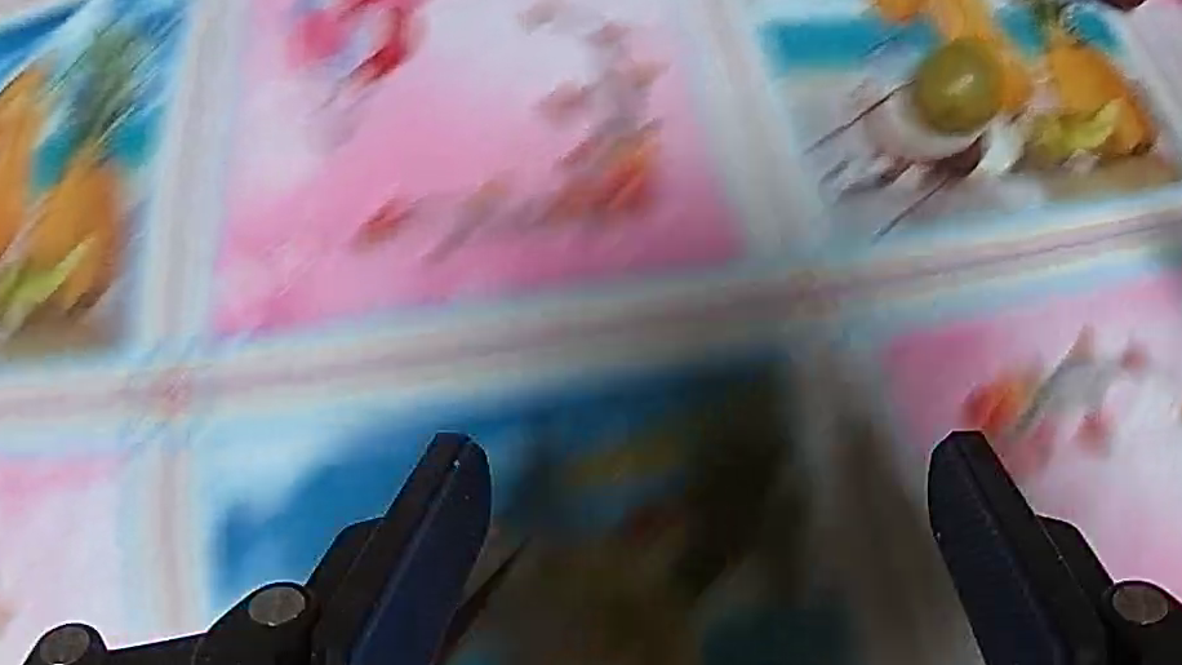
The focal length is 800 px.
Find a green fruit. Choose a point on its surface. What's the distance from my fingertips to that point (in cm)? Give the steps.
Where the fingertips would meet: pixel (705, 444), depth ~ 13.1 cm
Green fruit: pixel (958, 98), depth ~ 19.1 cm
Ahead = object depth - fingertip depth = 19.1 - 13.1 = 6.0 cm
Right of the fingertips ~ 6.3 cm
Down from the fingertips ~ -6.9 cm
Distance = sqrt(ahead**2 + right**2 + down**2) = sqrt(6.0**2 + 6.3**2 + (-6.9)**2) = 11.1 cm
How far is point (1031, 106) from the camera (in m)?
0.214
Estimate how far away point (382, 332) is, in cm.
15.9
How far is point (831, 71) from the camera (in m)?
0.210
